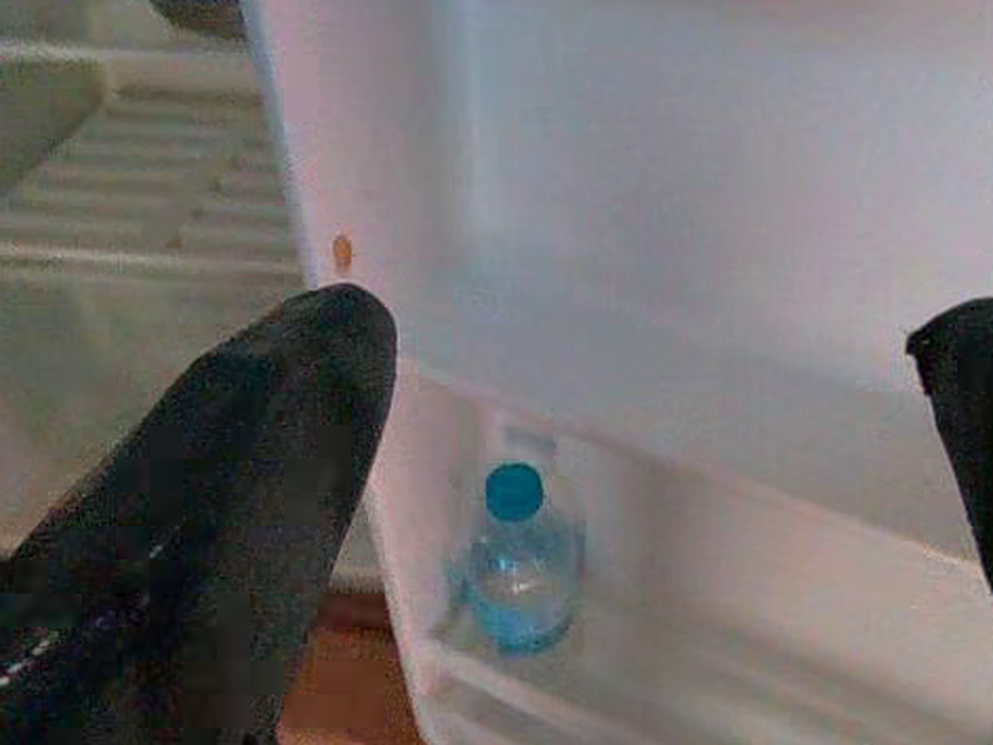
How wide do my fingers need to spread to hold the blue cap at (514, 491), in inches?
1.1 in
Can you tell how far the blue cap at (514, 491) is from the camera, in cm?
43.3 cm
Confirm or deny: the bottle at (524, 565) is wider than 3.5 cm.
yes
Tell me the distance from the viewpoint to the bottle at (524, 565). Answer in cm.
45.8 cm
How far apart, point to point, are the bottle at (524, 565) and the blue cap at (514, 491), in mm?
52 mm
